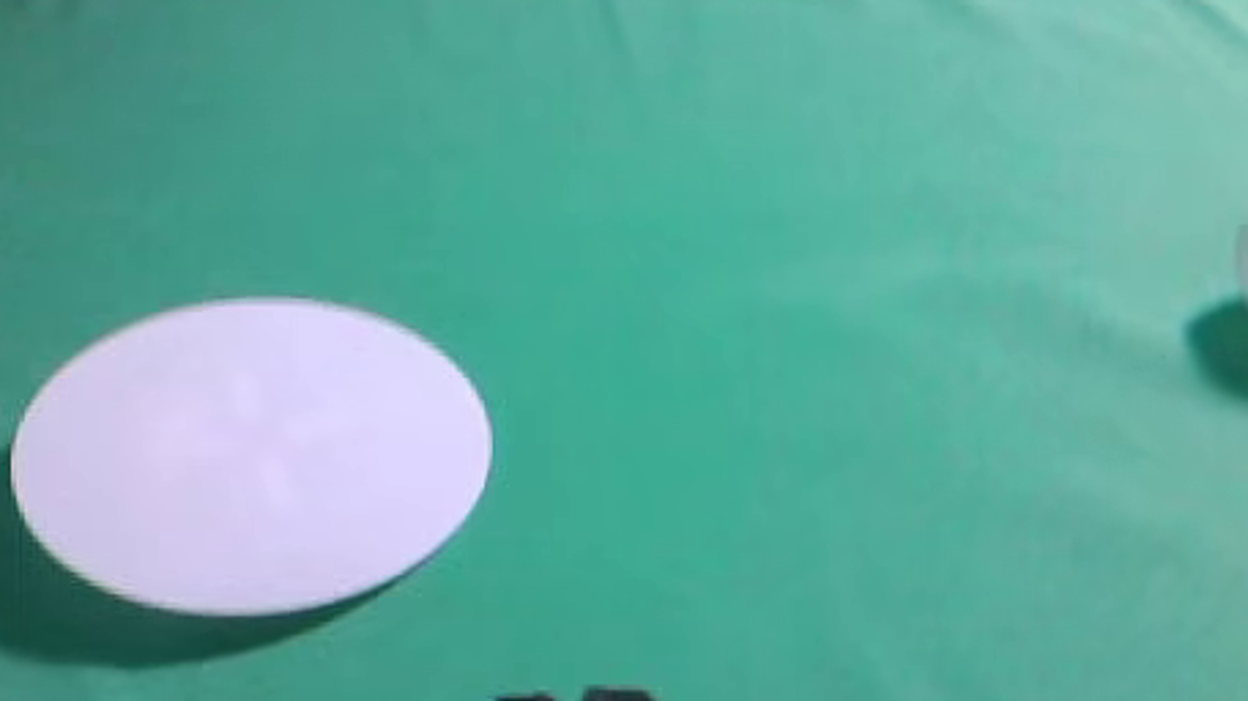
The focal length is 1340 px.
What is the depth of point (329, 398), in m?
0.361
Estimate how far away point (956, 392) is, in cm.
35.5
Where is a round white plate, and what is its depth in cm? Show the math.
Position in the image: (239, 458)
Edge pixels: (12, 457), (488, 457)
Apparent size = 488 - 12 = 476 px
True size ~ 11.9 cm
Depth = focal length * true size / apparent size = 1340 * 11.9 / 476 = 33.5 cm
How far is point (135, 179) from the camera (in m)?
0.475
